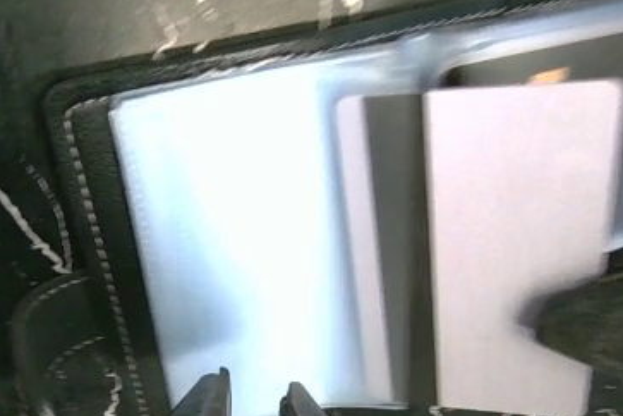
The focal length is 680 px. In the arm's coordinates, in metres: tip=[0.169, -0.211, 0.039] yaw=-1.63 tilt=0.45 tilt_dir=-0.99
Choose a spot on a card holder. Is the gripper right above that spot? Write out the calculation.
Card holder: pixel (153, 279)
Where the gripper would land: (222, 335)
Gap right in the picture: about -0.015 m
Gap up in the picture: about 0.018 m
Picture right, in the arm's axes = (cos(yaw), sin(yaw)) = (cos(-1.63), sin(-1.63)) = (-0.059, -0.998)
Picture up, in the arm's axes = (-sin(yaw), cos(yaw)) = (0.998, -0.059)
Move = gap right * picture right + gap up * picture up = -0.015 * (-0.059, -0.998) + 0.018 * (0.998, -0.059) = (0.019, 0.014) m
New position = tip + move = (0.169, -0.211) + (0.019, 0.014) = (0.188, -0.197) m
Distance to move = sqrt(0.019^2 + 0.014^2) = 0.024 m
Lined up (within 0.02 m)? 0.024 >= 0.02, so no
